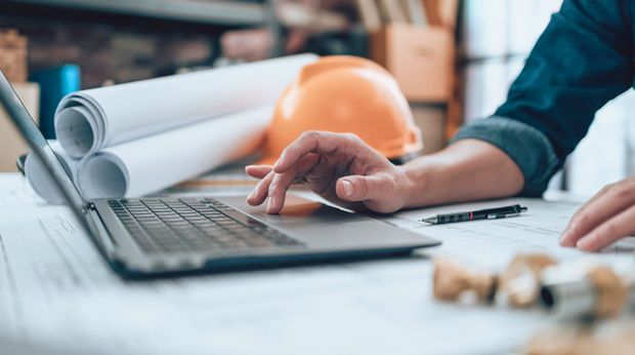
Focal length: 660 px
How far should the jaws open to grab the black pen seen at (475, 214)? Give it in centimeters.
1.2 cm
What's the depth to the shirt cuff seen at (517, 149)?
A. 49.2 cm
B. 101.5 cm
B.
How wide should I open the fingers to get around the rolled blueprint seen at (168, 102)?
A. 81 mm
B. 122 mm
A.
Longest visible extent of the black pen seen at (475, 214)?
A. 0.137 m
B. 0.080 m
A.
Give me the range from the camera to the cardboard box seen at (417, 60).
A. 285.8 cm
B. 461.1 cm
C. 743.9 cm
A.
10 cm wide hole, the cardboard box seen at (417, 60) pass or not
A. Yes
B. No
B.
